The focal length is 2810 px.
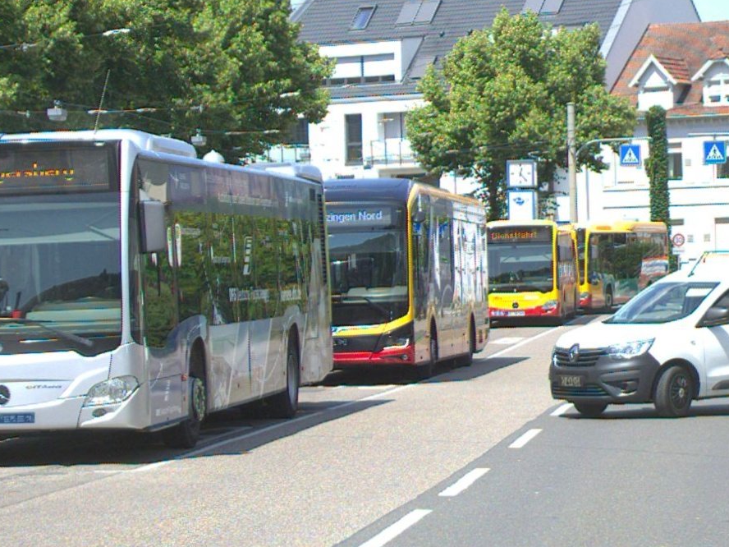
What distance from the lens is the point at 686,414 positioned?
31.6 meters

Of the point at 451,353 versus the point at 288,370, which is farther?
the point at 451,353

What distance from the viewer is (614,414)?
105 feet

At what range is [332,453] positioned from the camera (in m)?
25.6

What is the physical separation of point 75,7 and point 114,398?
45899 mm

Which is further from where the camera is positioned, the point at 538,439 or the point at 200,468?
the point at 538,439

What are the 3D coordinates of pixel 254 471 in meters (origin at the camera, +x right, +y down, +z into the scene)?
(-0.91, 1.63, 23.30)

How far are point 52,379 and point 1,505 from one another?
5117 millimetres

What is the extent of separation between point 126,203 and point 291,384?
6880mm

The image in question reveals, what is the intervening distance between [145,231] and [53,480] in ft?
10.2

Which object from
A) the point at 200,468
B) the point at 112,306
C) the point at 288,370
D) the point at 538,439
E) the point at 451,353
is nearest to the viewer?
the point at 200,468

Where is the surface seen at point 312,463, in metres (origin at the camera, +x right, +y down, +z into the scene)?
(-0.45, 1.63, 24.33)

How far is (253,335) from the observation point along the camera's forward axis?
2950cm

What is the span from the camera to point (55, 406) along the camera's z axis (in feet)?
82.4

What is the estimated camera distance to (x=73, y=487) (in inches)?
859

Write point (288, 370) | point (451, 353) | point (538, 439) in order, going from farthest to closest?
point (451, 353) → point (288, 370) → point (538, 439)

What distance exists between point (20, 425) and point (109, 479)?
2.48m

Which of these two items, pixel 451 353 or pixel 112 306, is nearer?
pixel 112 306

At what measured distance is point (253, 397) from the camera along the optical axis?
2940 centimetres

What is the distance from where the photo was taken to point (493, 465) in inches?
943

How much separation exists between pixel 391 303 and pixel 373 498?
23.9 metres

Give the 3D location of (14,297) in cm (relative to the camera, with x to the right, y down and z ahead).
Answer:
(-337, 23, 2721)

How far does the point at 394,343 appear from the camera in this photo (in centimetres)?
4441
